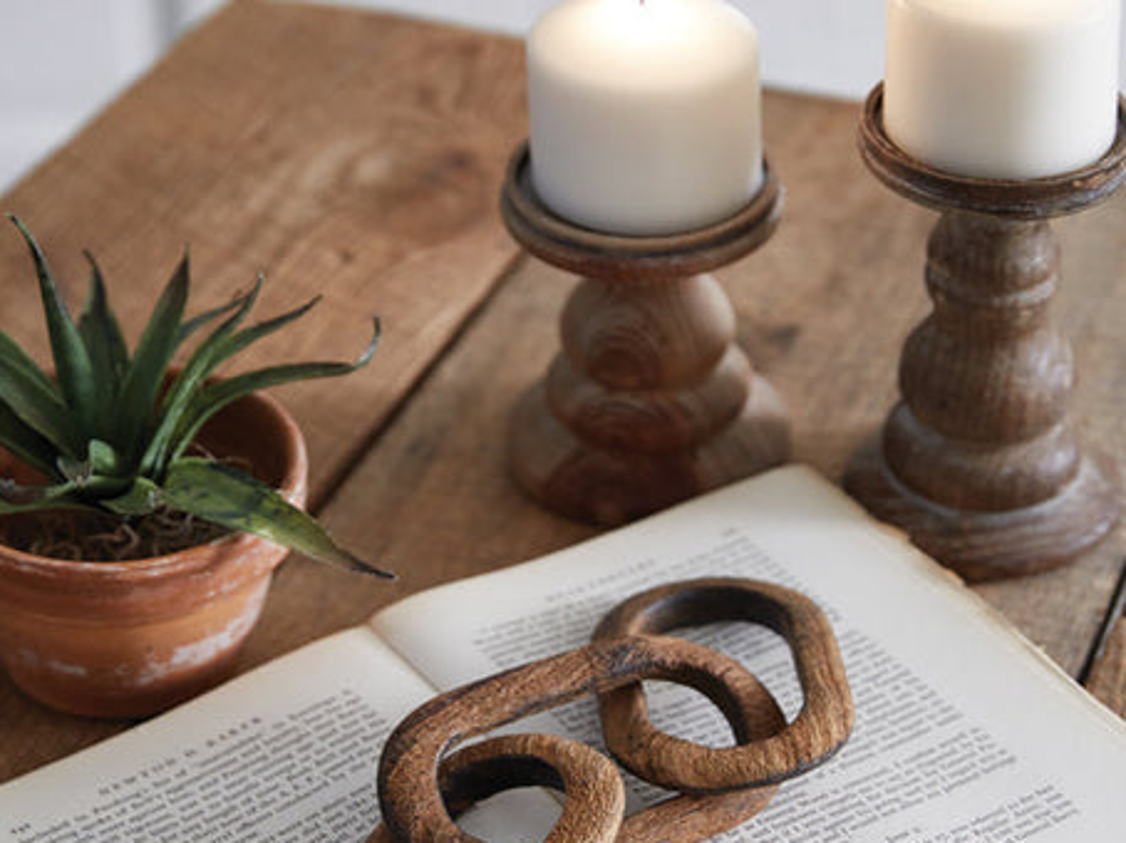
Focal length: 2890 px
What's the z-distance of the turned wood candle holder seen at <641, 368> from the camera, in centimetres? Close to 94.1 centimetres.
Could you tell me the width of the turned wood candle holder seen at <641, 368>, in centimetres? My estimate is 9.0 centimetres.
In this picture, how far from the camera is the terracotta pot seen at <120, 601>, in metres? That's 0.850 metres.
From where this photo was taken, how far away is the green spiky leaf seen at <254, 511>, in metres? The camera is 0.845 metres from the green spiky leaf seen at <254, 511>.
